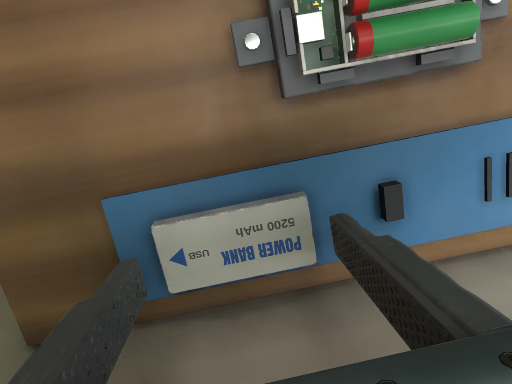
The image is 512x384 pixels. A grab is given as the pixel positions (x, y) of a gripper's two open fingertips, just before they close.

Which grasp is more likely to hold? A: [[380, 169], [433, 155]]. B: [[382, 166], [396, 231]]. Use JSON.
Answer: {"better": "B", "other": "misses"}

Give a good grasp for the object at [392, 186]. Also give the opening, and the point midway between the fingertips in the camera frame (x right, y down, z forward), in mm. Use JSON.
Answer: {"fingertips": [[362, 204], [414, 194]], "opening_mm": 35, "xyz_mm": [87, 5, 232]}

